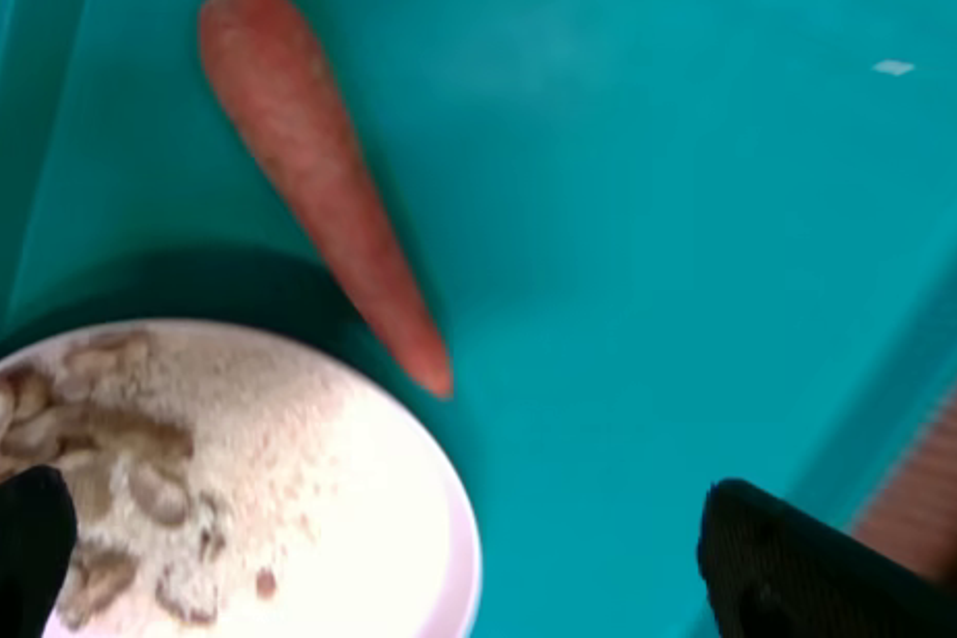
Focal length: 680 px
In this image, should the gripper shift left or right to widen the gap between itself and the orange carrot?
Right.
To move the teal tray near (721, 212) onto the spot where the plate near (342, 483) is, which way and how far in camera left/right, up/down and forward/back?
117mm to the left, 88mm down, 15mm forward.
Picture-wise, is the orange carrot up or down from the teal tray near (721, 212)?
Up.
